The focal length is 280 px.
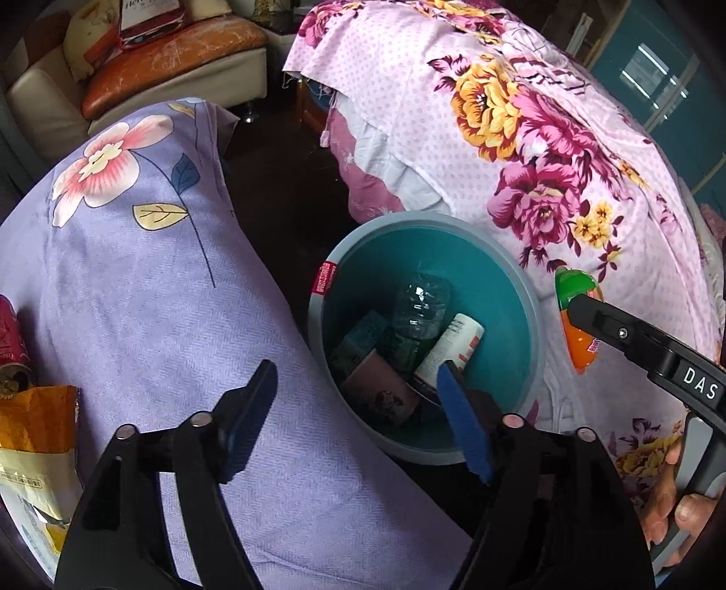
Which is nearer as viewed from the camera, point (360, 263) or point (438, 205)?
point (360, 263)

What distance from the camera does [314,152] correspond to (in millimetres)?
893

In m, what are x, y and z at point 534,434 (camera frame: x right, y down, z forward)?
(0.053, 0.041, 0.062)

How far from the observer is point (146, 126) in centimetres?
18.8

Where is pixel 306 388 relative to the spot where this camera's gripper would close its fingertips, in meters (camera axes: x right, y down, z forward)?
(-0.026, 0.016, 0.014)

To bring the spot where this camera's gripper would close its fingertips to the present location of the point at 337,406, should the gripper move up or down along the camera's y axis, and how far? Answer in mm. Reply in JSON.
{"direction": "down", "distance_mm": 28}

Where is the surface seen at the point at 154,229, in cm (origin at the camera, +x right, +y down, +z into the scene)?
(-14.1, -4.6, 15.5)

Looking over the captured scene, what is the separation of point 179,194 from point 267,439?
180mm

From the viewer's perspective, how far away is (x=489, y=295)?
0.298m

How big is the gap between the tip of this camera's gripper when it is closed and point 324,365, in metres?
0.073

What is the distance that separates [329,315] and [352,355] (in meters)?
0.111

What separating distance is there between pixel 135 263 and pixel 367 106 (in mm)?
377

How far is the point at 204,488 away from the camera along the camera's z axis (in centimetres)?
4.5

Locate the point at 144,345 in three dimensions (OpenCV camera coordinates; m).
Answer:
(-0.128, 0.030, 0.132)

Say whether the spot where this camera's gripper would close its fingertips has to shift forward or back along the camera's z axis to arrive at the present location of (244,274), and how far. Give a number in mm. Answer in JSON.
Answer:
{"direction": "forward", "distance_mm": 32}

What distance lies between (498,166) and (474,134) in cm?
4.7

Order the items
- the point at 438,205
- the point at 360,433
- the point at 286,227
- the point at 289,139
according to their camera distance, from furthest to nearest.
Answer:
1. the point at 289,139
2. the point at 286,227
3. the point at 438,205
4. the point at 360,433

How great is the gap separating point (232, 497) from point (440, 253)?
297 millimetres

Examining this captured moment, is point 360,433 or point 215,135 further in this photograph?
point 215,135

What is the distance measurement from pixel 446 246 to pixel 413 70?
0.236 m

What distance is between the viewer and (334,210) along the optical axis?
0.811m

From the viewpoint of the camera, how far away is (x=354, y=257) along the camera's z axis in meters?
0.254

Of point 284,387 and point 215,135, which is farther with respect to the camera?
point 215,135

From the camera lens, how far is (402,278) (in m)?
0.330

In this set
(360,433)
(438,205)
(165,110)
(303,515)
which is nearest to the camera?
(303,515)

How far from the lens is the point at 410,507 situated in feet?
0.433

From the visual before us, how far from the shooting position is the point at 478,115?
24.5 cm
